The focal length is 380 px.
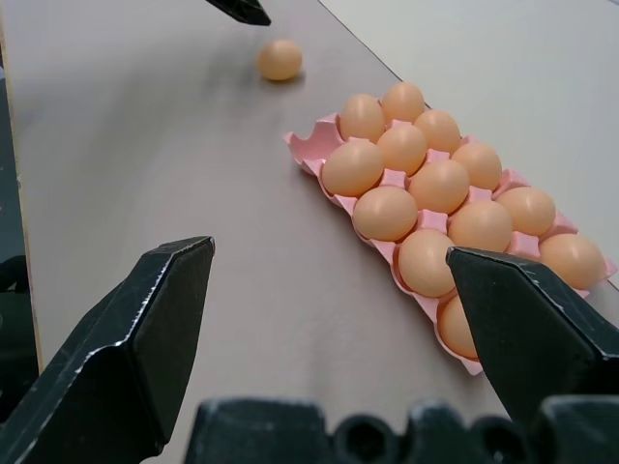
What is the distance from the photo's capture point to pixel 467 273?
0.093 meters

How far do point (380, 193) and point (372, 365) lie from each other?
113 mm

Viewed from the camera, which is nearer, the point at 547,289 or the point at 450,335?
the point at 547,289

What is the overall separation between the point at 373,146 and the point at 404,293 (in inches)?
4.28

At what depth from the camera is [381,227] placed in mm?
259

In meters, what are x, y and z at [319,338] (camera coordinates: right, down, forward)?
(0.010, 0.070, 0.242)

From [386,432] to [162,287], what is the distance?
0.141 ft

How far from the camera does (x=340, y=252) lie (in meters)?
0.287

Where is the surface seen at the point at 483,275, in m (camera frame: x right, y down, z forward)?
(0.040, 0.010, 0.086)

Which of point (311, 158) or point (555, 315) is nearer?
point (555, 315)

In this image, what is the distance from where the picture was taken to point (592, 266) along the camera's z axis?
0.241 meters

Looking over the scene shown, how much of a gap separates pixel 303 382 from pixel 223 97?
0.294 metres

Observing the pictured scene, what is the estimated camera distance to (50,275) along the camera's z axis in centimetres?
26.7

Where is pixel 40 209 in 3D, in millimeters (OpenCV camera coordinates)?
(-211, -16, 302)

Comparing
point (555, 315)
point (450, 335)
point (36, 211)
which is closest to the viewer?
point (555, 315)

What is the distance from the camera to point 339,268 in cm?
27.8

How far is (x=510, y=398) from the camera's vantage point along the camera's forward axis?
7.5 centimetres

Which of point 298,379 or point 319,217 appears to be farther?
point 319,217

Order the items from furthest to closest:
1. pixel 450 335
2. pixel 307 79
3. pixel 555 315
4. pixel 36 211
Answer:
pixel 307 79, pixel 36 211, pixel 450 335, pixel 555 315

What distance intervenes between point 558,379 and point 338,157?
0.229m

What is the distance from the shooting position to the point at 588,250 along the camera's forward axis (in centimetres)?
24.4

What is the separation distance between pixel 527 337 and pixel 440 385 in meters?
0.178

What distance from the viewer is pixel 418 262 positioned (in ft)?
0.780
